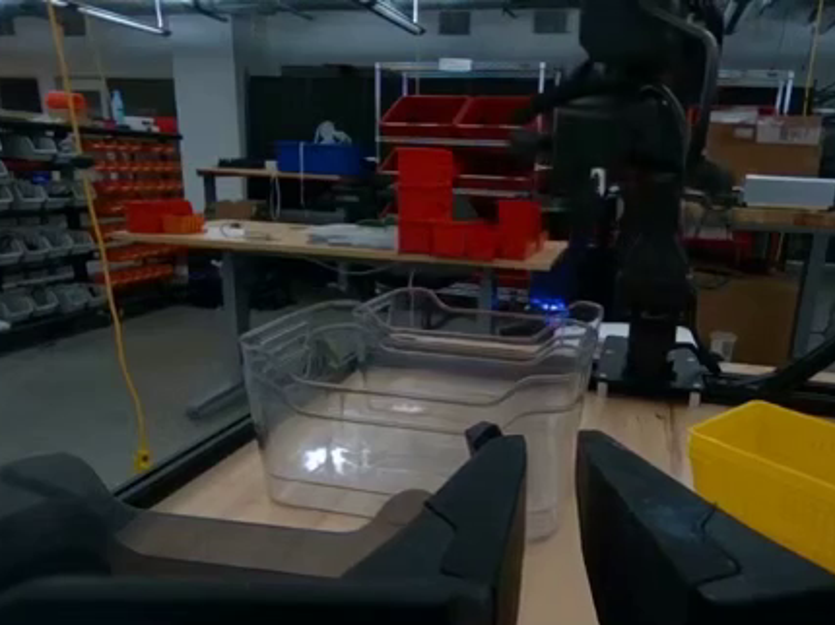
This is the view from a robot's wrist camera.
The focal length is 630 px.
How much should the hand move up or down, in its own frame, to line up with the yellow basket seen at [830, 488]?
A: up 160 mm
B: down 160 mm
B

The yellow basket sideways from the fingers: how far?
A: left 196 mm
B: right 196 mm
B

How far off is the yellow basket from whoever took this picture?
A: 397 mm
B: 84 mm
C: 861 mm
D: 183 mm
A

